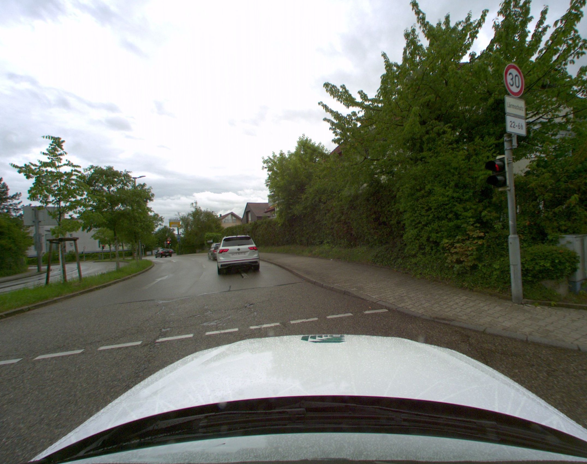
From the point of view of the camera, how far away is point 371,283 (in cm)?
687

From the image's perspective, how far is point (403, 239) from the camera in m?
7.64

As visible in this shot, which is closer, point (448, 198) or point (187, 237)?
point (448, 198)

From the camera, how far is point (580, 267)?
4.49m

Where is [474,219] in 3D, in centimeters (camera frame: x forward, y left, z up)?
(613, -447, 31)

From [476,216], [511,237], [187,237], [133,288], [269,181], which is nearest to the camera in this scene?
[511,237]

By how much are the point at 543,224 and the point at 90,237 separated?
338ft

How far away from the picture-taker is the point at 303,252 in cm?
1760

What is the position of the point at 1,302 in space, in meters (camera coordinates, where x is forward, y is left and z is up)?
(7.12, 6.98, -1.68)

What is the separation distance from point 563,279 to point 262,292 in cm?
644

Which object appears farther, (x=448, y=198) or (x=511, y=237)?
(x=448, y=198)

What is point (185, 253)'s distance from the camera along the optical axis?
176 ft

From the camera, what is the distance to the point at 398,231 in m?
8.80

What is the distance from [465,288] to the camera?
5.61 metres

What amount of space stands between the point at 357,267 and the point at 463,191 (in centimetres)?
428

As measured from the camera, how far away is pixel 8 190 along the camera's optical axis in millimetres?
49678

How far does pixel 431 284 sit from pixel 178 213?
60809 mm

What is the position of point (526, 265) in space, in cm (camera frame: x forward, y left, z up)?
(466, -447, -63)

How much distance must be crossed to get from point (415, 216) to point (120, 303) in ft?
26.5

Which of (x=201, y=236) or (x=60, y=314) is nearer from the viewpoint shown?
(x=60, y=314)

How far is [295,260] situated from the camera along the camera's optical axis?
14.8m

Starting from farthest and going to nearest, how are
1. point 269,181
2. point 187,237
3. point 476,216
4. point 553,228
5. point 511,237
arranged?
point 187,237, point 269,181, point 476,216, point 553,228, point 511,237

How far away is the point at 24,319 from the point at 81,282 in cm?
492
